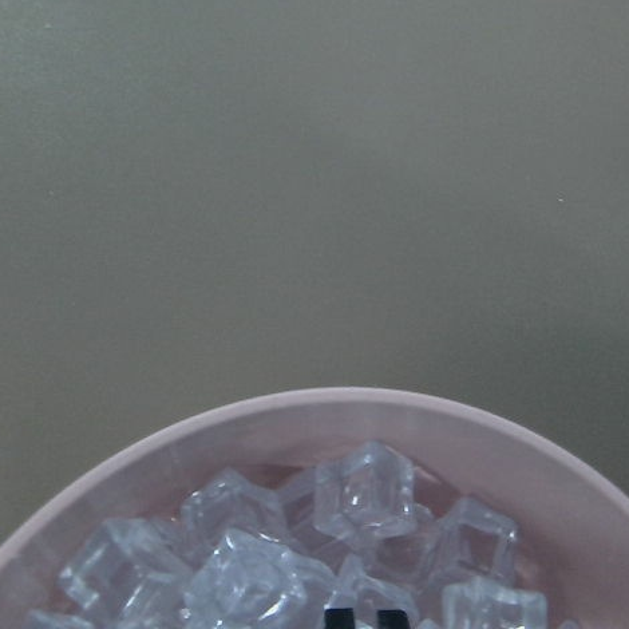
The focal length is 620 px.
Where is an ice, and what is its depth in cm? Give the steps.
Location: (479, 602)
Endpoints: (443, 602), (545, 602)
Span in the image = 545 - 443 = 102 px
True span ~ 2.8 cm
Depth = focal length * true span / span in the image = 620 * 2.8 / 102 = 17.0 cm
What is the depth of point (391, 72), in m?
0.29
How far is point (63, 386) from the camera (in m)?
0.23
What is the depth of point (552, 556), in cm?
19.9
